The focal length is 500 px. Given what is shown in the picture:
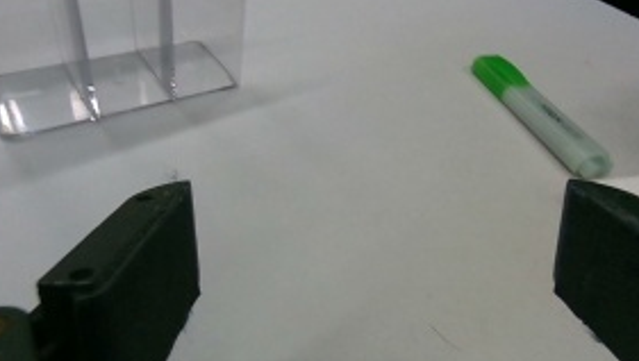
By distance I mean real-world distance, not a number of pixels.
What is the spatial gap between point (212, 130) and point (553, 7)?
394mm

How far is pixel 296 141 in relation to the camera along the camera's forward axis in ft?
0.882

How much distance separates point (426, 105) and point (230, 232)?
0.533 feet

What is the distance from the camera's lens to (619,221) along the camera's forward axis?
7.7cm

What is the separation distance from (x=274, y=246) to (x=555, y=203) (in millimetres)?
157

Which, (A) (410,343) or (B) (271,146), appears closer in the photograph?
(A) (410,343)

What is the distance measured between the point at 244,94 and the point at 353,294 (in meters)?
0.145

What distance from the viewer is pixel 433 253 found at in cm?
22.5

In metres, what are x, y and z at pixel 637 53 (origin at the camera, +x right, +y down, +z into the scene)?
(0.288, -0.115, 0.431)

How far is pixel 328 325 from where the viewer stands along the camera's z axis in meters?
0.190

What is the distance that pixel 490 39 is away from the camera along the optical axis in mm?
403

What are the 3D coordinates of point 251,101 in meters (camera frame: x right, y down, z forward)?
(-0.039, -0.046, 0.289)

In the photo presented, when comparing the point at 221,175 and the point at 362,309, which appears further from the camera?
the point at 221,175

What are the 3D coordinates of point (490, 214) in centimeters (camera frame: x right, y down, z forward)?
(8.7, 1.7, 25.0)

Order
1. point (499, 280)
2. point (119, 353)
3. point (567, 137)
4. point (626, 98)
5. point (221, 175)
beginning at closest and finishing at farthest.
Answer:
point (119, 353) < point (499, 280) < point (221, 175) < point (567, 137) < point (626, 98)

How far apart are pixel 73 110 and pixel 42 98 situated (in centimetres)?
1.7

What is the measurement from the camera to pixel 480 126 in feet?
1.010

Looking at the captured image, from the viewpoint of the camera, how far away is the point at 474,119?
312mm

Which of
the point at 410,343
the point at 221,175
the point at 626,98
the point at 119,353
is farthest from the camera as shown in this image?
the point at 626,98

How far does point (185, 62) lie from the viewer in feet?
0.868

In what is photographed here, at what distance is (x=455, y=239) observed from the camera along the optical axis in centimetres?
23.3

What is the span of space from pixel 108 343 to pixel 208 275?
13.6 cm

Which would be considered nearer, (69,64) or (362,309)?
(362,309)
